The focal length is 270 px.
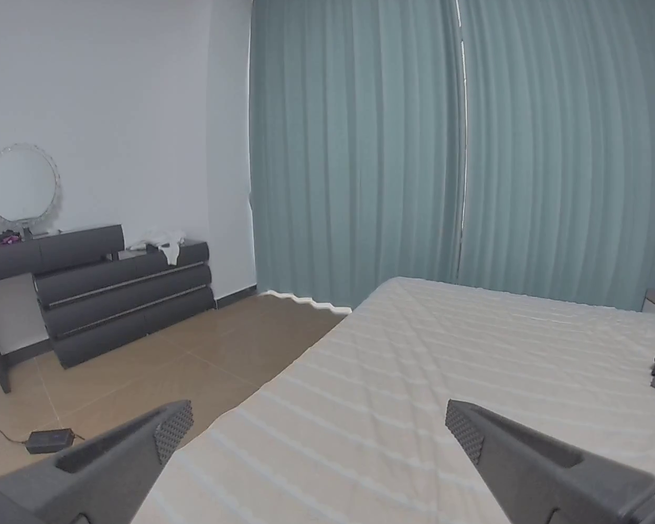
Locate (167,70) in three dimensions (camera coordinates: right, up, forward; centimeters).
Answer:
(-113.1, 138.4, 151.6)

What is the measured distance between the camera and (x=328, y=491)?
13.28 inches

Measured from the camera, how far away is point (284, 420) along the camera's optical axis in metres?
0.491

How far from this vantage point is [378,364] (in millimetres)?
696

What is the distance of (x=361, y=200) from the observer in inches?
73.16

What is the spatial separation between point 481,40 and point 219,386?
2.445m

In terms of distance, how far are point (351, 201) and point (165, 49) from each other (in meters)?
1.777

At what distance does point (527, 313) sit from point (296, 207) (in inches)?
66.08

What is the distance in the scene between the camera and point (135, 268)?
1.478 m

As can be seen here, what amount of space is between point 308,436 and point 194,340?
1424mm

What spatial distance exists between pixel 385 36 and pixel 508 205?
135.4 cm

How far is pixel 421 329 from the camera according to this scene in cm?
89.4

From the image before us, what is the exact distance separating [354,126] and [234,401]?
1.801 metres

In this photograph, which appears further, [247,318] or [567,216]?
[247,318]

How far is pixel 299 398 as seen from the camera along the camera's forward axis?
22.13 inches

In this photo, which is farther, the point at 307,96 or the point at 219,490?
the point at 307,96

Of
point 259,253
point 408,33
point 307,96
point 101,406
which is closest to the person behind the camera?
point 101,406

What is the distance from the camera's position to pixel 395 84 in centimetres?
156.7

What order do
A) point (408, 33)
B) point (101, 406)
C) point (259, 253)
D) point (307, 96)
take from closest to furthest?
1. point (101, 406)
2. point (408, 33)
3. point (307, 96)
4. point (259, 253)

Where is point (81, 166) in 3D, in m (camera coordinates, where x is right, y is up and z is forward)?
(-1.469, 0.590, 1.217)

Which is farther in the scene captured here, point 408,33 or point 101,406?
point 408,33

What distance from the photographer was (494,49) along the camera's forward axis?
122.7 centimetres

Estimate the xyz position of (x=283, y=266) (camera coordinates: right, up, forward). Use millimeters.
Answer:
(-365, -35, 2266)
